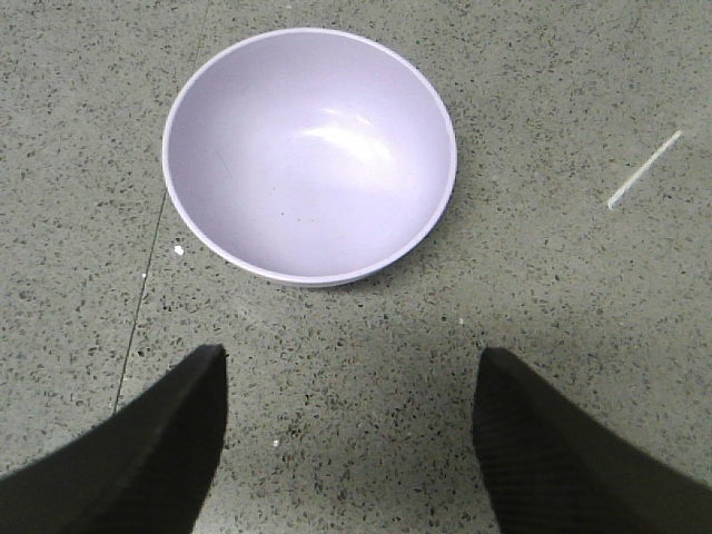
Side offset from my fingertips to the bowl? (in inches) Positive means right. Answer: -0.9
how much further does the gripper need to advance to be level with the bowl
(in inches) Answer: 7.9
